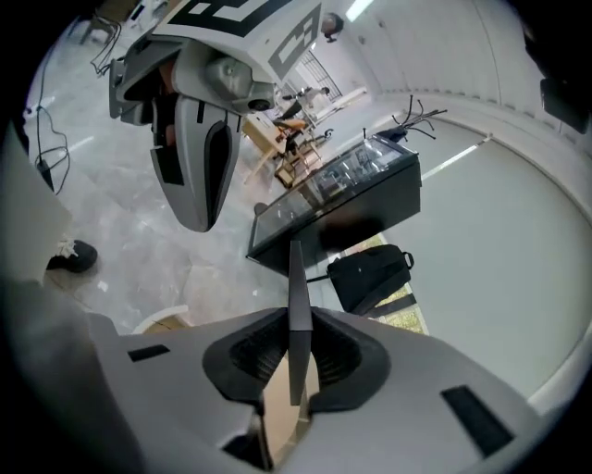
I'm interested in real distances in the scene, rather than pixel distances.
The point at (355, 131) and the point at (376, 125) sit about 0.39 metres from each other.
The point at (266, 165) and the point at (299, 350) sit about 2.35 metres from each other.
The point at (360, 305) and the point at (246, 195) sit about 1.26 metres from each other.
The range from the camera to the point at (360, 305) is 0.73 metres.
